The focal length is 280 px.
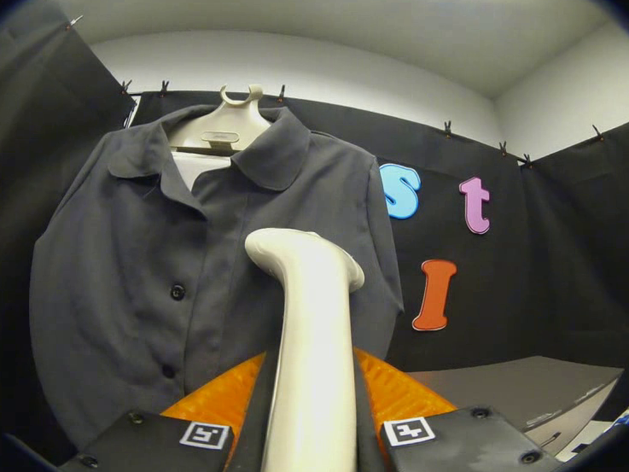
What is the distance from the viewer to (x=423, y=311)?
1.022 m

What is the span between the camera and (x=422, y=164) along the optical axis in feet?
3.869

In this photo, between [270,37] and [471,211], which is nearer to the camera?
[471,211]

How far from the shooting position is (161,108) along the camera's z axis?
1.128 metres

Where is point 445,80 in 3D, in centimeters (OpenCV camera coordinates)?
(120.1, -162.5, 196.8)

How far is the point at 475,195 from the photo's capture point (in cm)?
117.9

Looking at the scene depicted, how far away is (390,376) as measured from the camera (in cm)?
10.7

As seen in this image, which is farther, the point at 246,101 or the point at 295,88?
the point at 295,88

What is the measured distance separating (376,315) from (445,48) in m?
2.560

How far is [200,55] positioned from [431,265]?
2.259 m

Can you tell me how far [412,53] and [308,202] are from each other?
2.476 metres

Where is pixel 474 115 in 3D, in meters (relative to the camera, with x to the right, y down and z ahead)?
(1.386, -1.194, 1.917)

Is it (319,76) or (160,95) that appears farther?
(319,76)

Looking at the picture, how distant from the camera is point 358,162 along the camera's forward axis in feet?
1.151

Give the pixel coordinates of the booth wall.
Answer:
[575,261]

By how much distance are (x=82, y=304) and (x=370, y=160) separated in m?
0.414

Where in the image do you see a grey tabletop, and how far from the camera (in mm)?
[515, 386], 380 mm

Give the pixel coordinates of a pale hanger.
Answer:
[224,125]

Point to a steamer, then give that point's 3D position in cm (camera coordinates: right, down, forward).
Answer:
(310, 365), at (-0.2, 6.0, 10.1)

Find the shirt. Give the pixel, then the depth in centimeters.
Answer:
[139, 261], 25.5 centimeters

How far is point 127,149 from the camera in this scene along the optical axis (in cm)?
29.8

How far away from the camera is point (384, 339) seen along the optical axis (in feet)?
0.870
